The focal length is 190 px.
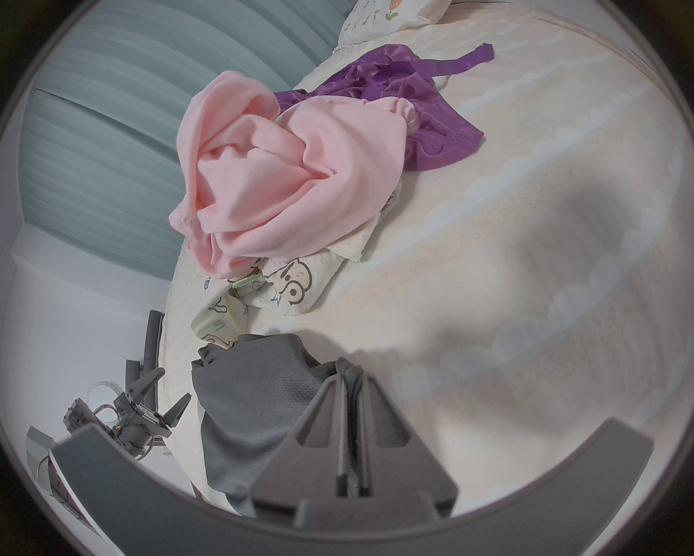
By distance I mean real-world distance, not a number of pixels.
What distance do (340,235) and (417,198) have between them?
0.059 metres

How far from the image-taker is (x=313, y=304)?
143 millimetres

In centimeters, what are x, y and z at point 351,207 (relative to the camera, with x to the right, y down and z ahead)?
(0.3, -3.8, 9.8)

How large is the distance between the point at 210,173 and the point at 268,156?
0.128ft

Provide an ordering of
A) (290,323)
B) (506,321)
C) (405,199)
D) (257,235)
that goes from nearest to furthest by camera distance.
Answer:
(506,321)
(257,235)
(405,199)
(290,323)

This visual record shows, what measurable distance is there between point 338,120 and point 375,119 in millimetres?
24

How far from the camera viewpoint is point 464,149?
9.7cm

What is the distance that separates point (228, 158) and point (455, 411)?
17.8cm

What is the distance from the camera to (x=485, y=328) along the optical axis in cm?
7.4

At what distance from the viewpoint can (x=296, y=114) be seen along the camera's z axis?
0.090 metres

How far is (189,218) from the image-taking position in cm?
10.0

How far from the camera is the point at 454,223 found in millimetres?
97

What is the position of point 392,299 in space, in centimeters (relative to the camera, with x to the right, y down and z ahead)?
(2.7, 1.2, 10.8)

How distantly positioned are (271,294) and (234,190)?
4.28 inches

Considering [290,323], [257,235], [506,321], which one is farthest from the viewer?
[290,323]

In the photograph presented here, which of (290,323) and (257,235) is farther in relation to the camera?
(290,323)

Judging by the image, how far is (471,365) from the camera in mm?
73

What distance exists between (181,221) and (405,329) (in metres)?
0.161

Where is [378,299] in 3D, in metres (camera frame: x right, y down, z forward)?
(0.020, 0.012, 0.113)

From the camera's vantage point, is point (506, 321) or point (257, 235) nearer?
point (506, 321)

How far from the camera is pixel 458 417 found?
69 mm

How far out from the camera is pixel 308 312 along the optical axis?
14.4 centimetres
